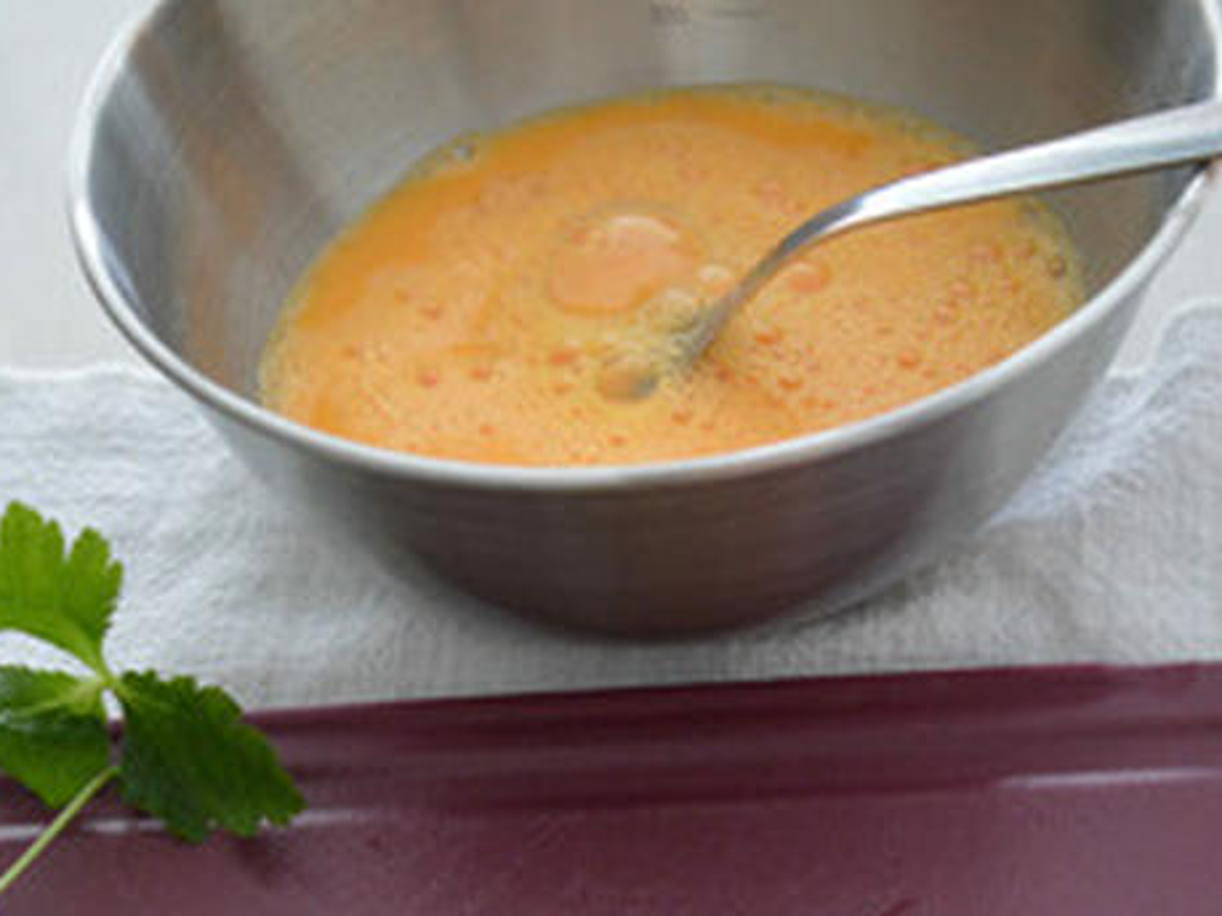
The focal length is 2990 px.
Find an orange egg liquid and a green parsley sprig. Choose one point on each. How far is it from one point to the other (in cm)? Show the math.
Orange egg liquid: pixel (629, 256), depth ≈ 47.6 cm
Green parsley sprig: pixel (1, 728), depth ≈ 44.0 cm
Gap in the image plane ≈ 12.1 cm
Depth gap = 47.6 − 44.0 = 3.6 cm
Total distance = √(gap in the image plane² + depth gap²) = √(12.1² + 3.6²) = 12.6 cm
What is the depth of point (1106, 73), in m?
0.470
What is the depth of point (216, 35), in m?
0.472
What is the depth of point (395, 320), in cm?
47.8
